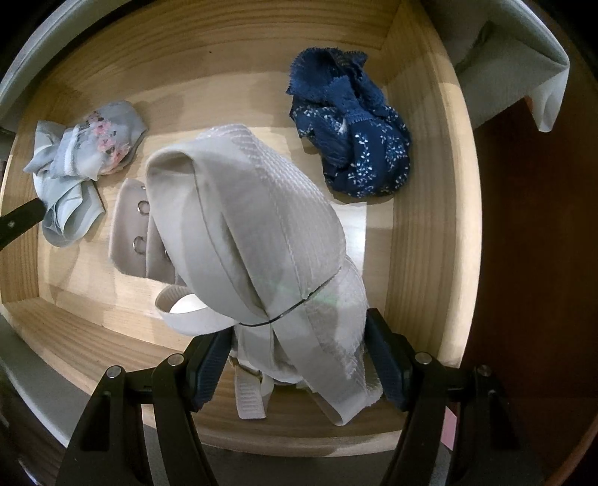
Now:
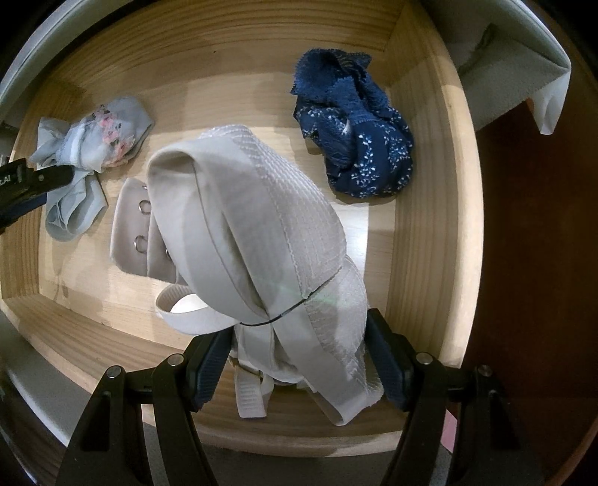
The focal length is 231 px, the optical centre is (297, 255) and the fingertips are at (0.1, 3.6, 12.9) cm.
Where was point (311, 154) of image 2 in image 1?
[308, 154]
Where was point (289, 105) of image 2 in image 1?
[285, 105]
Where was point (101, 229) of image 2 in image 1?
[99, 233]
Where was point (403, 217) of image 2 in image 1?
[401, 216]
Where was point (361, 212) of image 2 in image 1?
[360, 211]
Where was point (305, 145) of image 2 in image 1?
[302, 144]
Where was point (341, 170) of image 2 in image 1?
[338, 169]
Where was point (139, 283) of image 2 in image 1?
[138, 285]
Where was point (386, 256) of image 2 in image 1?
[385, 255]
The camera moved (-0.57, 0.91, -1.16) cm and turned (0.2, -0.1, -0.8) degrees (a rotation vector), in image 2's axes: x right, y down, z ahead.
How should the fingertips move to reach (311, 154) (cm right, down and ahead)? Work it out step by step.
Match in image 1: (308, 154)
Lens distortion: small
With the camera's turn undone = (308, 154) rotated by (-0.2, 0.1, 0.8) degrees = (310, 155)
Disparity in x = 310 - 311 = -1 px, too small to triangulate
Depth by eye ≈ 16.2 cm
Right of the camera ≈ 1.1 cm
Down from the camera ≈ -7.6 cm
Offset = (right, down, depth) - fingertips = (1.1, -7.6, 16.2) - (0.1, 3.6, 12.9) = (1.0, -11.2, 3.3) cm
Between the fingers? no
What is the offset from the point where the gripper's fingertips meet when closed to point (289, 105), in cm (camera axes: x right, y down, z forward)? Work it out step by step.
Match in image 1: (285, 105)
Lens distortion: too large to triangulate
Depth by eye ≈ 16.0 cm
Right of the camera ≈ -0.6 cm
Down from the camera ≈ -12.3 cm
Offset = (right, down, depth) - fingertips = (-0.6, -12.3, 16.0) - (0.1, 3.6, 12.9) = (-0.7, -15.9, 3.1) cm
Between the fingers? no
